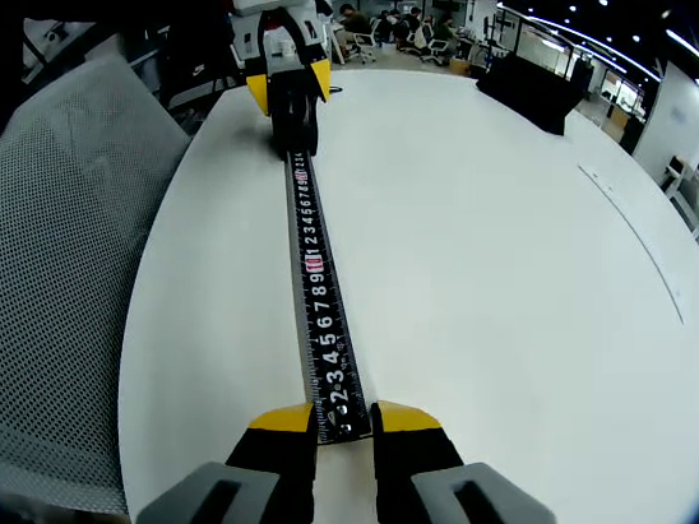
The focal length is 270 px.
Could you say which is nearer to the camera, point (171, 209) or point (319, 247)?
point (319, 247)

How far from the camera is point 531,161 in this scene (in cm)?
28.5

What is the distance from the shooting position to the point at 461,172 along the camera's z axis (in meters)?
0.248

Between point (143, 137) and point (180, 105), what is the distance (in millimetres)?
844

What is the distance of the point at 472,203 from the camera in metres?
0.218

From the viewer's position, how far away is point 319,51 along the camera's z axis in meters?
0.221

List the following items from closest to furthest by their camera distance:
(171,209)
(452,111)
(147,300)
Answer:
(147,300) < (171,209) < (452,111)

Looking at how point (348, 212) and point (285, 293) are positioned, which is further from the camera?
point (348, 212)

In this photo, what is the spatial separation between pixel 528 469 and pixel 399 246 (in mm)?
170

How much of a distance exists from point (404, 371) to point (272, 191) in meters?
0.178

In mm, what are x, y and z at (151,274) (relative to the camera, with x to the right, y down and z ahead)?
(-154, 8, 170)

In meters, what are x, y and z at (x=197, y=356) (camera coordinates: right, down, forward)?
(-0.089, 0.055, 0.134)

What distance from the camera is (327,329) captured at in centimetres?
13.5

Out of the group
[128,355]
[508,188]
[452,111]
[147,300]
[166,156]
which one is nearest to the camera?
[128,355]

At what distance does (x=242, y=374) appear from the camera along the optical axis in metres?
0.130

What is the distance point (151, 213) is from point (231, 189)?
0.106 meters

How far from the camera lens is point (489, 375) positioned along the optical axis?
0.130m

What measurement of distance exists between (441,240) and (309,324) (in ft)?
0.376

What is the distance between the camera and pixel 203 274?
170mm

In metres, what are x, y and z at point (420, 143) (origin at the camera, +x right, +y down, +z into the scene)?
(0.082, -0.136, 0.283)

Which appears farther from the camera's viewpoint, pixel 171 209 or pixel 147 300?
pixel 171 209

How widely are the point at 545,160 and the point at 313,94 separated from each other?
325 millimetres

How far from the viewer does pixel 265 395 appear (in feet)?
0.405
